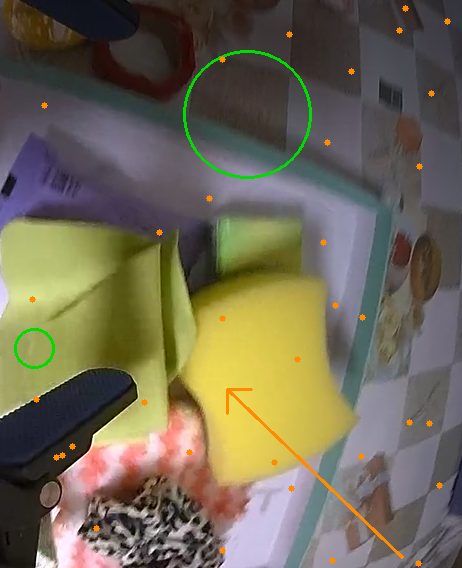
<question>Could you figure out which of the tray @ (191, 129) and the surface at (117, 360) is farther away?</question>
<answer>the tray @ (191, 129)</answer>
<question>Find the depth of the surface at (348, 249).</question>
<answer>approximately 24.5 cm</answer>
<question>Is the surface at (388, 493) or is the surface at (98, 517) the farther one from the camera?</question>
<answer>the surface at (388, 493)</answer>
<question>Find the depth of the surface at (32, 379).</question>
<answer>approximately 14.2 cm</answer>
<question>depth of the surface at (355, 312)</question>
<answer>approximately 23.6 cm</answer>
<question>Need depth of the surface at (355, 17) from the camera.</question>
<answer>approximately 24.2 cm</answer>
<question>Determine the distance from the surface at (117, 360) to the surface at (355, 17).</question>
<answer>approximately 28.4 cm</answer>
